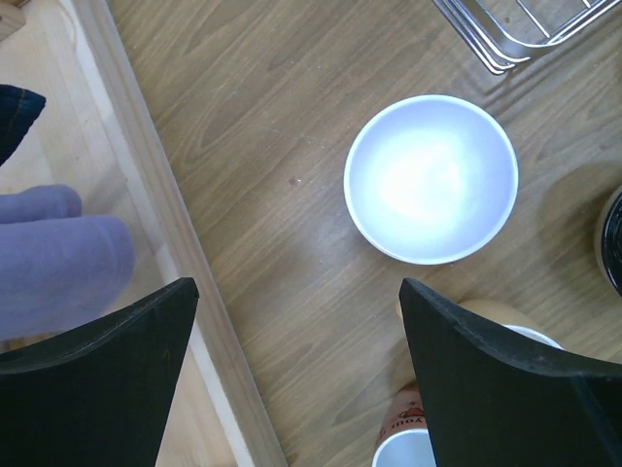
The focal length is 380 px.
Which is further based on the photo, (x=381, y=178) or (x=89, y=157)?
(x=89, y=157)

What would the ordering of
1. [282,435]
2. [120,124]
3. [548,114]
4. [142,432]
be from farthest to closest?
[282,435] → [120,124] → [548,114] → [142,432]

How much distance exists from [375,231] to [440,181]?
0.228 feet

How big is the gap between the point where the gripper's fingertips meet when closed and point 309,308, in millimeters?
212

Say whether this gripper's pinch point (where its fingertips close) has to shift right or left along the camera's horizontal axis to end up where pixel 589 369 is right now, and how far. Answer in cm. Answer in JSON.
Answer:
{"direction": "right", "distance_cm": 5.1}

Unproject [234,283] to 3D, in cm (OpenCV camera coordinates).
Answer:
(-7.7, 4.4, 37.3)

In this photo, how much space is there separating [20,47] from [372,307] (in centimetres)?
46.1

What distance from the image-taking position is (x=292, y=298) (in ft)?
1.180

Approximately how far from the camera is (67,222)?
9.09 inches

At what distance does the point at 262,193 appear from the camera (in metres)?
0.357

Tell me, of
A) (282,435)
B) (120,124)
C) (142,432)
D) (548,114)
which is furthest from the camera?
(282,435)

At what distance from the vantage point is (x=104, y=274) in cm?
24.4

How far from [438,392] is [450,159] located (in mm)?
230

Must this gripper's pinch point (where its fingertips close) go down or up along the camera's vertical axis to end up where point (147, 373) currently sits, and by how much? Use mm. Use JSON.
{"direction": "down", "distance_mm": 19}

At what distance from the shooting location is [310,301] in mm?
355

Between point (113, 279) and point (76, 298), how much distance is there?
25 mm

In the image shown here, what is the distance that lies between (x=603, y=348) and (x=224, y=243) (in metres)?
0.334

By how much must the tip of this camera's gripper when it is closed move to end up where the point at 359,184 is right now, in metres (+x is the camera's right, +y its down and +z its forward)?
(0.041, -0.060, 0.142)

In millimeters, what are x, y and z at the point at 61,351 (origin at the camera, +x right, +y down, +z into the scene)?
(-52, 23, 78)

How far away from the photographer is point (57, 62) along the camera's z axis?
15.63 inches

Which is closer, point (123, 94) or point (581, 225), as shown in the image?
point (581, 225)

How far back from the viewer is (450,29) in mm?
303

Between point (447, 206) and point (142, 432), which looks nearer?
point (142, 432)

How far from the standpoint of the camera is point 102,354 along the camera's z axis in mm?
84

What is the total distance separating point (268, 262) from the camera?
362mm

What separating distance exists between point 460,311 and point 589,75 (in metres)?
0.282

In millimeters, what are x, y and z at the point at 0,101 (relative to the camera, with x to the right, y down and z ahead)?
(-178, -78, 214)
